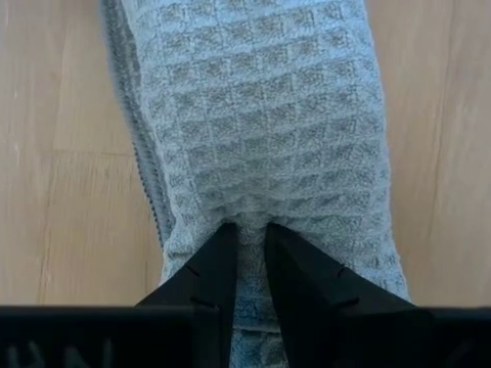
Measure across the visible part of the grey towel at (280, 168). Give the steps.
Real size ≈ 7.2 cm
Edges: (146, 190), (386, 152)
Size in pixels = √((386 - 146)² + (190 - 152)²) = 243 px
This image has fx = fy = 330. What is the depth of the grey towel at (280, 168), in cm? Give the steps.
Distance = focal length · real size / size in pixels = 330 · 7.2 / 243 = 9.8 cm
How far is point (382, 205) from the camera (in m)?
0.091
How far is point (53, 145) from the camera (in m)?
0.123
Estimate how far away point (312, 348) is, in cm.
6.6
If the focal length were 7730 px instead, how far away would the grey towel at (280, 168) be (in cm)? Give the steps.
Distance = focal length · real size / size in pixels = 7730 · 7.2 / 243 = 229.0 cm
